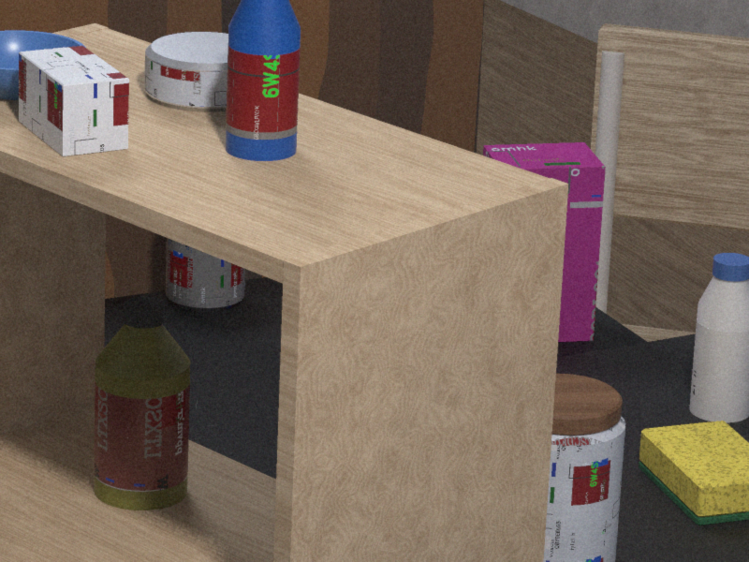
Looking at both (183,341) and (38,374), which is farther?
(183,341)

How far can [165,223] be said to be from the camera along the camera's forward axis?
6.664ft

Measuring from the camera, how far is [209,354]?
2656 mm

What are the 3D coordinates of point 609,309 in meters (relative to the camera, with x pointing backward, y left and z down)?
(-5.422, -0.396, 0.048)

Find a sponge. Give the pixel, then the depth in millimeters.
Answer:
[699,469], 2394 millimeters

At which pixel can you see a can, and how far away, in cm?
(188,71), 221.6 cm

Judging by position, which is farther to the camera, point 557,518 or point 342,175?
point 557,518

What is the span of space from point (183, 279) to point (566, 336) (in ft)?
1.08

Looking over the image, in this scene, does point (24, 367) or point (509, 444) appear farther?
point (24, 367)

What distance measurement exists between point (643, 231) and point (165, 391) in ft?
11.65

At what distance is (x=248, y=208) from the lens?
204.7cm

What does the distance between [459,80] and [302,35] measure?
17.1cm

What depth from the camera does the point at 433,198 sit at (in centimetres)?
208.0

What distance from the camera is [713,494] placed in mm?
2373

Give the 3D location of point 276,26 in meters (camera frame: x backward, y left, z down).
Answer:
(-2.107, 0.064, -0.166)

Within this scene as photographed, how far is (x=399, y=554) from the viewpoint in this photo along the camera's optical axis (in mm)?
2097

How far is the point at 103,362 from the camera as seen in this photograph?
7.583ft

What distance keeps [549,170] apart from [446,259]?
24.40 inches

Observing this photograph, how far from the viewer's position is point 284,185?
82.31 inches
